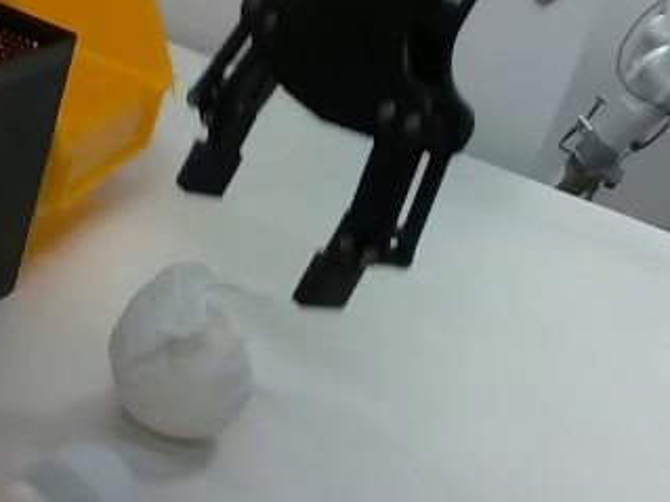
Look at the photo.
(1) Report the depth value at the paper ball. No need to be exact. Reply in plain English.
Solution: About 17 in.
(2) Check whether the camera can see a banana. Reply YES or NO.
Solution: NO.
